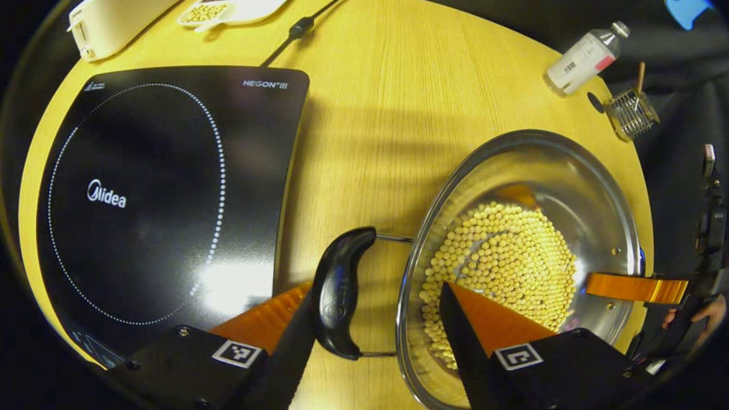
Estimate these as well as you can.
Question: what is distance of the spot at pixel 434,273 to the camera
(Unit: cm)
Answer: 19.7 cm.

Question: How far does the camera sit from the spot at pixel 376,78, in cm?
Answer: 23.7 cm.

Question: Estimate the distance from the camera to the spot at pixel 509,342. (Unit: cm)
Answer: 7.7 cm.

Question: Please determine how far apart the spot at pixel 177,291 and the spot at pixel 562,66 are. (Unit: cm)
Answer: 50.3 cm.

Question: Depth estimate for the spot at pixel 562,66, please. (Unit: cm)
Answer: 24.4 cm.

